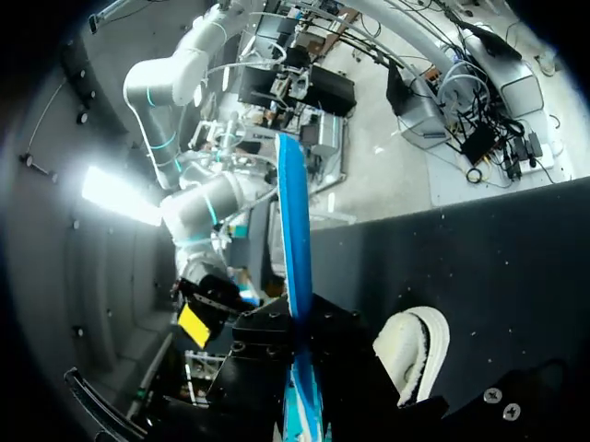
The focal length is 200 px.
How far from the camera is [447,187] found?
2.370 ft

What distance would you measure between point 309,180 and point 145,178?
309.1 cm

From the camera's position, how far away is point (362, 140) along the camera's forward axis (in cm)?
157.0

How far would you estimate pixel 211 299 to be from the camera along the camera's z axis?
0.214 meters

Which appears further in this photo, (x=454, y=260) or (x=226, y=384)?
(x=454, y=260)

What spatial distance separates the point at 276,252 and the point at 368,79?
1.902 m

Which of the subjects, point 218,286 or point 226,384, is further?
point 218,286

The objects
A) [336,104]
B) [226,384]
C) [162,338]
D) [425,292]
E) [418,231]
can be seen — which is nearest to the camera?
[226,384]

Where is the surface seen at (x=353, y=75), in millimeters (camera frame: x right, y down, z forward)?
(637, -1805, 1764)

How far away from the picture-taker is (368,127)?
149.8 cm

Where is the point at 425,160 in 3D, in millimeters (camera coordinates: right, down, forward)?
(725, -380, 918)

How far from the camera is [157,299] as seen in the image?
3.806 meters

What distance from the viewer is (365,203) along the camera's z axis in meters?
1.453

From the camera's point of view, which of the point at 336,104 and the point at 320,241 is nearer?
the point at 320,241

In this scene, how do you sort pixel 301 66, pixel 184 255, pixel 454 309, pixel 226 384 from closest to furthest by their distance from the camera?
pixel 226 384 → pixel 454 309 → pixel 184 255 → pixel 301 66

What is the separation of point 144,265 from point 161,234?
1.007m

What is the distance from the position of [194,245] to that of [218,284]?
0.144 metres

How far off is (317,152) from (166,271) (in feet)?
16.317

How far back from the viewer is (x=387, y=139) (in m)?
1.257

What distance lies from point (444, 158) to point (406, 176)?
35.0 cm

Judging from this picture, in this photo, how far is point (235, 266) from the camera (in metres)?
2.172

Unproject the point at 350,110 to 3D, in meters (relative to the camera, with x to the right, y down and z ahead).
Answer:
(0.543, -1.246, 1.796)

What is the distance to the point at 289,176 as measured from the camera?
0.257 ft
